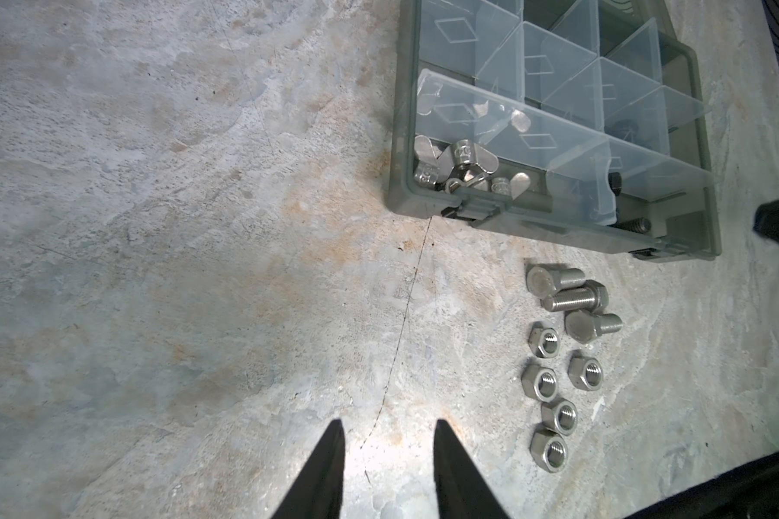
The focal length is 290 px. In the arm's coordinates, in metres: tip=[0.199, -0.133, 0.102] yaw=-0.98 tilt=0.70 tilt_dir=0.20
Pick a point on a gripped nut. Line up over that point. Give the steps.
Gripped nut: at (548, 449)
Where the gripper would land: (338, 378)
Gap right in the image ≈ 0.161 m
Gap up in the image ≈ -0.058 m
Image right, in the arm's axes = (cos(yaw), sin(yaw)) = (cos(-0.98), sin(-0.98)) = (0.557, -0.830)
Image up, in the arm's axes = (-sin(yaw), cos(yaw)) = (0.830, 0.557)
Move = gap right · image right + gap up · image up = 0.161 · (0.557, -0.830) + (-0.058) · (0.830, 0.557) = (0.042, -0.166) m
New position = tip + move = (0.199, -0.133) + (0.042, -0.166) = (0.241, -0.299) m
Distance to move = √(0.042² + (-0.166)²) = 0.171 m
Lined up before moving (within 0.02 m)? 0.171 ≥ 0.02, so no
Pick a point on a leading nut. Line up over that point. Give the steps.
Leading nut: at (540, 388)
Where the gripper would land: (338, 378)
Gap right in the image ≈ 0.159 m
Gap up in the image ≈ -0.016 m
Image right, in the arm's axes = (cos(yaw), sin(yaw)) = (cos(-0.98), sin(-0.98)) = (0.557, -0.830)
Image up, in the arm's axes = (-sin(yaw), cos(yaw)) = (0.830, 0.557)
Move = gap right · image right + gap up · image up = 0.159 · (0.557, -0.830) + (-0.016) · (0.830, 0.557) = (0.075, -0.141) m
New position = tip + move = (0.199, -0.133) + (0.075, -0.141) = (0.274, -0.274) m
Distance to move = √(0.075² + (-0.141)²) = 0.160 m
Lined up before moving (within 0.02 m)? 0.160 ≥ 0.02, so no
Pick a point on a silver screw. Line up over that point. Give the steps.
Silver screw: at (589, 298)
Where the gripper would land: (338, 378)
Gap right in the image ≈ 0.202 m
Gap up in the image ≈ 0.050 m
Image right, in the arm's axes = (cos(yaw), sin(yaw)) = (cos(-0.98), sin(-0.98)) = (0.557, -0.830)
Image up, in the arm's axes = (-sin(yaw), cos(yaw)) = (0.830, 0.557)
Move = gap right · image right + gap up · image up = 0.202 · (0.557, -0.830) + 0.050 · (0.830, 0.557) = (0.154, -0.140) m
New position = tip + move = (0.199, -0.133) + (0.154, -0.140) = (0.353, -0.273) m
Distance to move = √(0.154² + (-0.140)²) = 0.208 m
Lined up before moving (within 0.02 m)? 0.208 ≥ 0.02, so no
